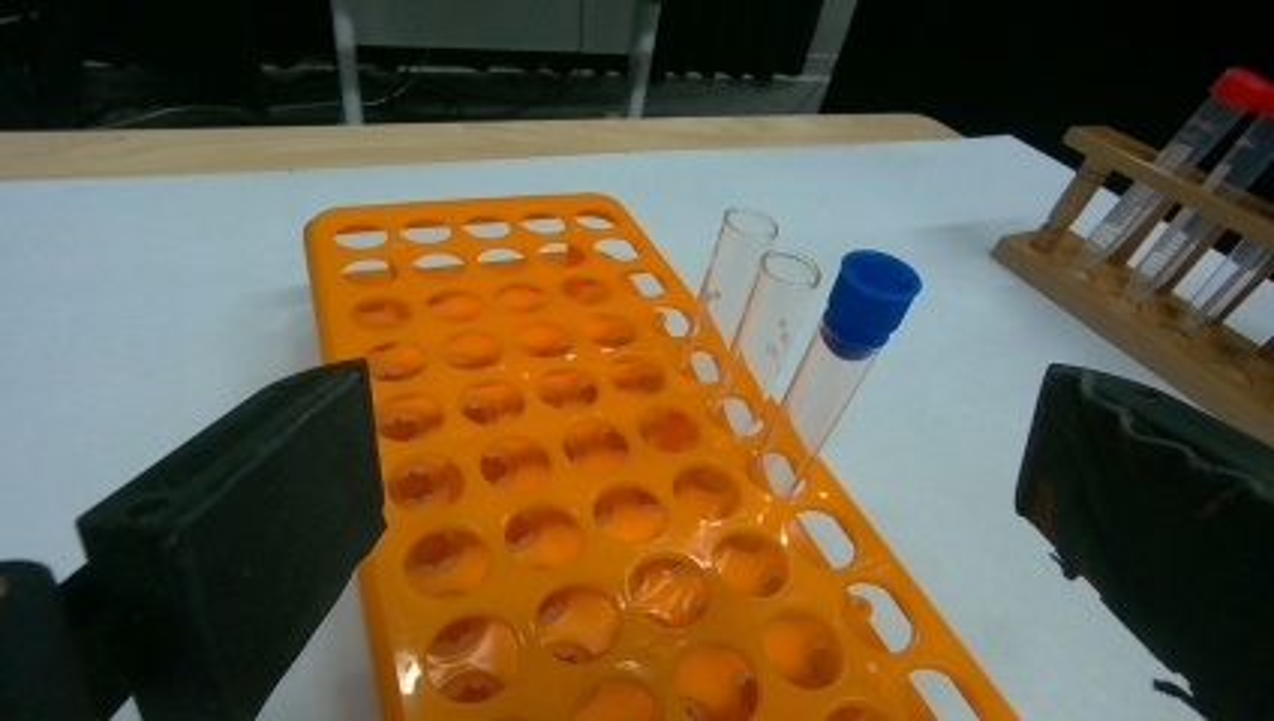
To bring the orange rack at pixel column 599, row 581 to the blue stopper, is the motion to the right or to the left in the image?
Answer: Right
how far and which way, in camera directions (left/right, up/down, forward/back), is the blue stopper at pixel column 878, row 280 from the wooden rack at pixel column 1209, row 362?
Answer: 0.246 metres to the left, 0.017 metres up, 0.202 metres back
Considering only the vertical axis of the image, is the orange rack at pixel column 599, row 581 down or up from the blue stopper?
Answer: Down
